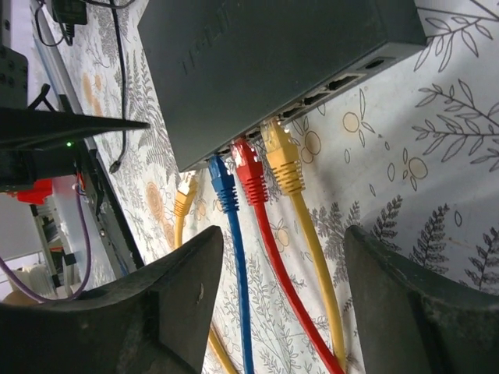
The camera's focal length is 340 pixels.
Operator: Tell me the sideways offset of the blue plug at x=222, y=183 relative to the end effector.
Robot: left by 3.5 cm
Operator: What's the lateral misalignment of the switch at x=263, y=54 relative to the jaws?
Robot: left by 0.8 cm
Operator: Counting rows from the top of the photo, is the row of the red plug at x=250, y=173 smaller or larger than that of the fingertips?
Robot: smaller
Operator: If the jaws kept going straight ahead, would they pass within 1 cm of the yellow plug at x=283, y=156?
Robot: no
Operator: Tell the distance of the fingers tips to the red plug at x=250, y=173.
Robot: 4.0 cm
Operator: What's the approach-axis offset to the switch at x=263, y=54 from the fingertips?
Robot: 4.4 cm
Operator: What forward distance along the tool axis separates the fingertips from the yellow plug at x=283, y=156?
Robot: 2.6 cm
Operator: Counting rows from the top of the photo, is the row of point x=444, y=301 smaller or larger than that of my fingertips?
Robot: larger
